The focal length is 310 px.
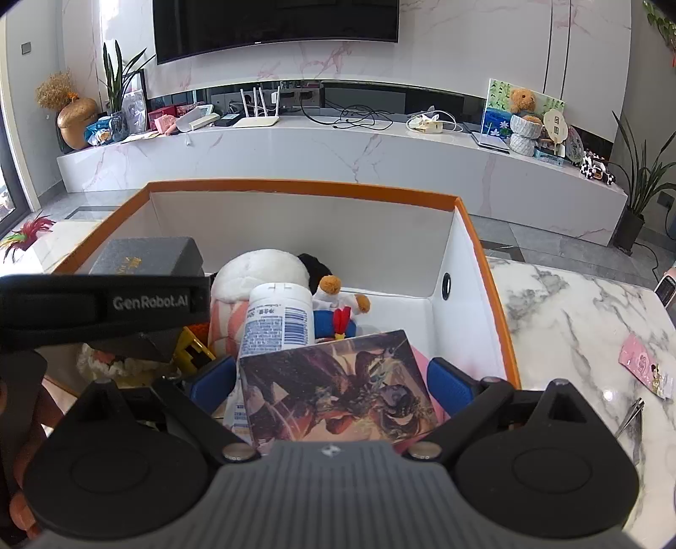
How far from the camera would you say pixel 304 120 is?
1.245m

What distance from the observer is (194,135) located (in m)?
1.257

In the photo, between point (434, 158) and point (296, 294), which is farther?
point (434, 158)

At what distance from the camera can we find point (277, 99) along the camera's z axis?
125.9cm

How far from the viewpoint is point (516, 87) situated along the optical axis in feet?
3.281

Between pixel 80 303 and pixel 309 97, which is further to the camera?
pixel 309 97

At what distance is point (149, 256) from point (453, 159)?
3.996 feet

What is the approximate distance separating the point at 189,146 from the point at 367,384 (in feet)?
4.989

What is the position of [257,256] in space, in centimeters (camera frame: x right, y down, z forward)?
(-5.9, -2.2, 24.3)

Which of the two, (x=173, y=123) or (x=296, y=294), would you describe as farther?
(x=173, y=123)

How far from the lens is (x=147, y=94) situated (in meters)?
1.363

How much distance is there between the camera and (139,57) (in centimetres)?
114.1

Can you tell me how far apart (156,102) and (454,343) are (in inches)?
77.12

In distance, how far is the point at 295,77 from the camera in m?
1.234

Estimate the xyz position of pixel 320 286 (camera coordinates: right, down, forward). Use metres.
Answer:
(-0.009, 0.002, 0.234)

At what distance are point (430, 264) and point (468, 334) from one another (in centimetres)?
10.4

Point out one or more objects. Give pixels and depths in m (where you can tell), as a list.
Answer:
- small brown-haired doll [334,292]: 0.231 m
- white bottle [279,321]: 0.182 m
- pink card [647,368]
- carton [296,186]: 0.248 m

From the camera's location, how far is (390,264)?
0.283 meters
